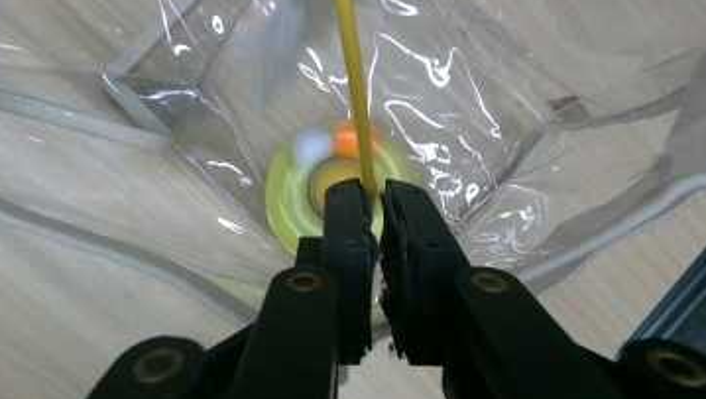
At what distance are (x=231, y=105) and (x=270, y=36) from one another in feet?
0.17

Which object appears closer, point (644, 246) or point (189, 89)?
point (189, 89)

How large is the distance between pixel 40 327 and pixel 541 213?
34.7cm

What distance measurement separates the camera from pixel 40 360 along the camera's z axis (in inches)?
10.36

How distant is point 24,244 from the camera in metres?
0.26

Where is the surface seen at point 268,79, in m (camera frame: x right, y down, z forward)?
(-0.056, -0.079, 0.277)

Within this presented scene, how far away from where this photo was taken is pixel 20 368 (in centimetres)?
26.2

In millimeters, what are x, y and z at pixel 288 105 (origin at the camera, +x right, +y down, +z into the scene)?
(-43, -63, 280)

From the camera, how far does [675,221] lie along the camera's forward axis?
33.6 cm

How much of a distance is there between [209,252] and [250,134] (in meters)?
0.08

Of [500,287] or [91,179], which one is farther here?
[91,179]

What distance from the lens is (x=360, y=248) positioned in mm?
82

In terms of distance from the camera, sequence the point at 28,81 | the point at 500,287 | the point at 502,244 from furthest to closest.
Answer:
the point at 502,244
the point at 28,81
the point at 500,287

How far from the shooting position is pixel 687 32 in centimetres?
33.0

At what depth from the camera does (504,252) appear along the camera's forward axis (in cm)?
31.2

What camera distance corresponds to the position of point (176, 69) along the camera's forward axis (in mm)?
265

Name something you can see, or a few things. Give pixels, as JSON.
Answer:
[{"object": "thin yellow cord", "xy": [353, 61]}]

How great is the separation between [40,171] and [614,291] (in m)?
0.41
